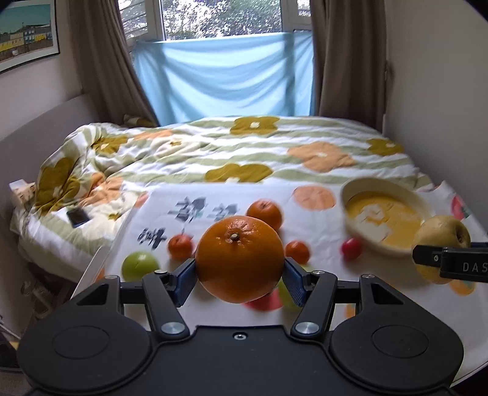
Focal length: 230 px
1. Flicking between left and right images of a stereo camera here, which would appear to jump more: the large orange @ <239, 257> or the green apple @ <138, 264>?
the large orange
2. If the image were rotated by 180 degrees, would the green apple lie to the right or left of the large orange @ <239, 257>?
right
3. Is the sign of range_to(the large orange @ <239, 257>) minus range_to(the green apple) positive or negative?
negative
